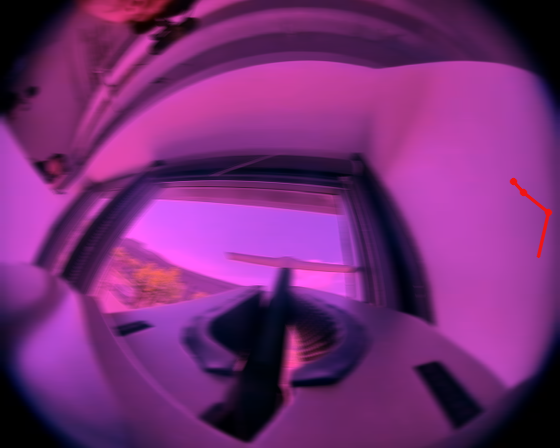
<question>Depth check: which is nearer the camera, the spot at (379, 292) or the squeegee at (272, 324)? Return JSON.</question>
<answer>{"result": "squeegee at (272, 324)"}</answer>
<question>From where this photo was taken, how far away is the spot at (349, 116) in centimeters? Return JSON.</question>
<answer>{"result_cm": 29.3}</answer>
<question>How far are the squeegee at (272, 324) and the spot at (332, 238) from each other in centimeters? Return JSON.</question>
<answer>{"result_cm": 29.1}</answer>
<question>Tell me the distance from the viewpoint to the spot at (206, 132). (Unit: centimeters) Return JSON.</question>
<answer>{"result_cm": 40.0}</answer>
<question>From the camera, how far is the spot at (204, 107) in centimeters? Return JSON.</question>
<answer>{"result_cm": 32.9}</answer>
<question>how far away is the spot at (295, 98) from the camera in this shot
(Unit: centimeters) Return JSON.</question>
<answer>{"result_cm": 28.9}</answer>
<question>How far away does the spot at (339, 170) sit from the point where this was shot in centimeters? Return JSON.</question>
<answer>{"result_cm": 32.5}</answer>
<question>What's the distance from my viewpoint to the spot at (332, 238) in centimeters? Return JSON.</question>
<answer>{"result_cm": 33.0}</answer>
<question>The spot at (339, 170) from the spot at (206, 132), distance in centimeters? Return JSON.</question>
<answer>{"result_cm": 47.5}</answer>
